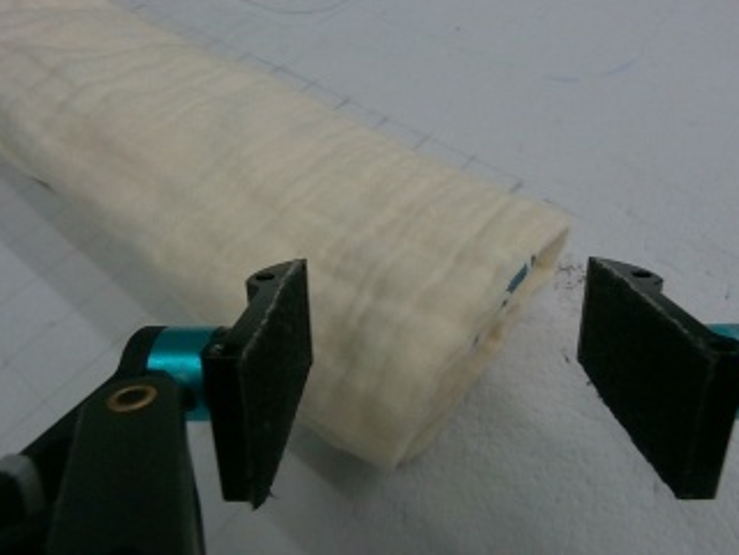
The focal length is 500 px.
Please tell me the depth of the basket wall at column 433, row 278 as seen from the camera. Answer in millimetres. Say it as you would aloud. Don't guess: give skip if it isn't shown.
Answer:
skip
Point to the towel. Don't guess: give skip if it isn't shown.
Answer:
column 255, row 195
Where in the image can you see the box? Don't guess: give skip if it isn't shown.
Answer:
skip
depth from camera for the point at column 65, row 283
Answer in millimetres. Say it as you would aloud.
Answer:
One hundred fifty-six millimetres.
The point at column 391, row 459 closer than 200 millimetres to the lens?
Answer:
Yes.
